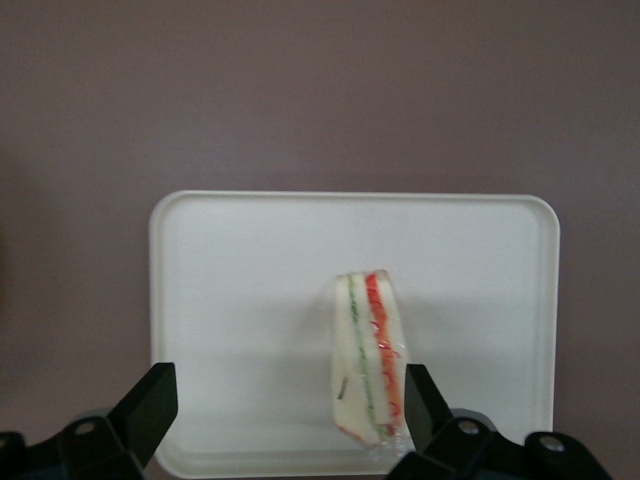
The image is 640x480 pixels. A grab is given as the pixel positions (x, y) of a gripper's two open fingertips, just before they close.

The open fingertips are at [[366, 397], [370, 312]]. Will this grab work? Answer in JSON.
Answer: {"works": false, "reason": "too_narrow"}

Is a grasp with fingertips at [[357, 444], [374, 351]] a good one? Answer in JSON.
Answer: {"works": false, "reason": "slips"}

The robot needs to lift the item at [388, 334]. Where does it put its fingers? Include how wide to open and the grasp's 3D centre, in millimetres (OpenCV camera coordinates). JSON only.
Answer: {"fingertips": [[325, 351], [410, 358]], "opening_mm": 78, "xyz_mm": [41, 99, 350]}

